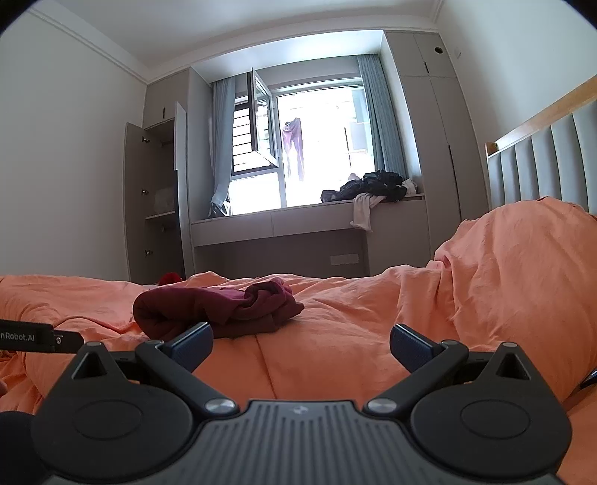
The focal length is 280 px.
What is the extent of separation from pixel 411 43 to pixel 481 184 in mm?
1407

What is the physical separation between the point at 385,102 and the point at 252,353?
2.664 meters

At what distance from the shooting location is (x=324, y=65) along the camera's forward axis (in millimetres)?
2378

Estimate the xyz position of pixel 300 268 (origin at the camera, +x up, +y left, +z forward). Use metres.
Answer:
(-0.083, 0.012, 2.542)

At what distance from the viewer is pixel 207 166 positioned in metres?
2.438

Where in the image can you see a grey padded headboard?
[549, 164]

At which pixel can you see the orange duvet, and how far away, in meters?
(336, 317), 0.424 meters

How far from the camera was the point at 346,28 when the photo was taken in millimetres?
1812

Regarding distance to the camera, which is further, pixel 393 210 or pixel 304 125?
pixel 304 125

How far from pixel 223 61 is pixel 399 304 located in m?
2.763

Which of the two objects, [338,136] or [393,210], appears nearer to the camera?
[393,210]

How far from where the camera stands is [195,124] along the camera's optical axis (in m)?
2.220

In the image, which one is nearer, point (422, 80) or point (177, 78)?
point (422, 80)

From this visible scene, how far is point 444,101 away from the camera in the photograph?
1770 mm

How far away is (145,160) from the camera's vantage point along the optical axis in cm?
221.0

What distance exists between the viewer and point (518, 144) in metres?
0.957

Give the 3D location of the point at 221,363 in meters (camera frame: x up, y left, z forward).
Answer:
(-0.119, 0.092, 0.292)

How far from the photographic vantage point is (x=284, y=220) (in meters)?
2.029

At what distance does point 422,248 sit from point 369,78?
1.779 m
